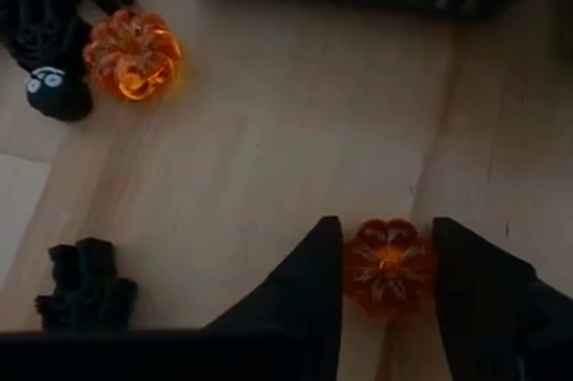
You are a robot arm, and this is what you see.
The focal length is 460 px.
Would a 10 millimetres slot accommodate the orange pumpkin trinket seen at x=131, y=52 widthwise? Write 1 for yes and 0 for no. 0
From where this photo was taken, how far away is the orange pumpkin trinket seen at x=131, y=52 (mm)? Approximately 116 millimetres.
